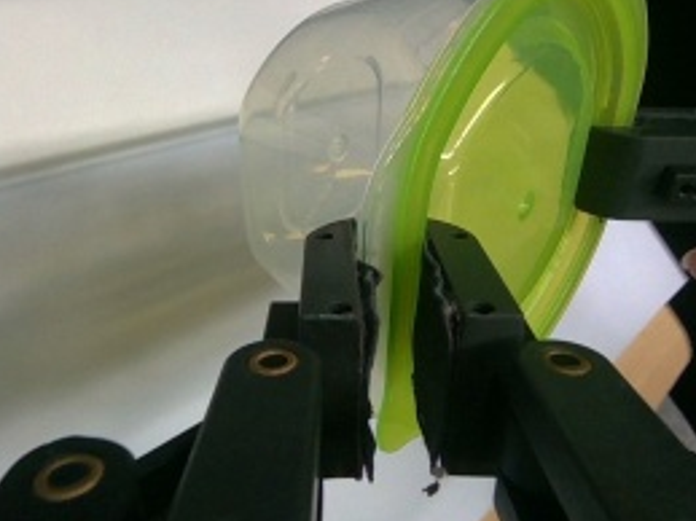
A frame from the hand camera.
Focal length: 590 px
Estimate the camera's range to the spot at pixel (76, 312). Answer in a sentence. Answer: Relative to the camera, the spot at pixel (76, 312) sits at a depth of 21.2 cm.
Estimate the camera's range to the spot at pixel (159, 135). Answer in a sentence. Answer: Relative to the camera, the spot at pixel (159, 135) sits at a depth of 25.3 cm.
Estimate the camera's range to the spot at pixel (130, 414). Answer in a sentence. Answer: Relative to the camera, the spot at pixel (130, 414) sits at a depth of 20.7 cm.
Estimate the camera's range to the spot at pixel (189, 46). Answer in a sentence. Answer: Relative to the camera, the spot at pixel (189, 46) sits at a depth of 27.9 cm.
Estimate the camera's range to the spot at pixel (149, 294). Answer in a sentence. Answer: Relative to the camera, the spot at pixel (149, 294) sits at a depth of 23.1 cm.
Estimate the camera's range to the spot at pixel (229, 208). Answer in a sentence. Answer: Relative to the camera, the spot at pixel (229, 208) sits at a depth of 27.0 cm.
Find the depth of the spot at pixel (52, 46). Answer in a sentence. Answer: The camera's distance to the spot at pixel (52, 46) comes out to 23.6 cm.
